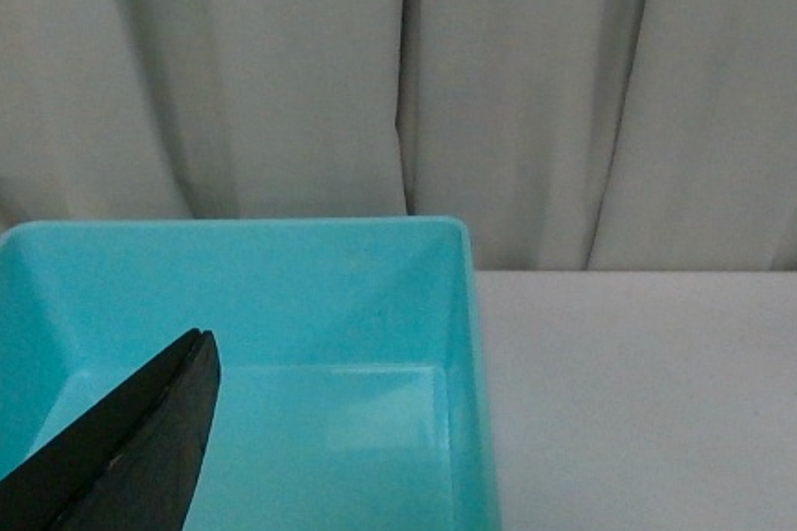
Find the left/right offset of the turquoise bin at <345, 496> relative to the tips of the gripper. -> left 54 millimetres
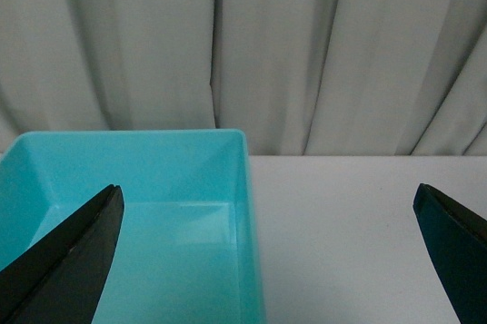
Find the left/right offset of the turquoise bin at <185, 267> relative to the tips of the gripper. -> left 54 millimetres
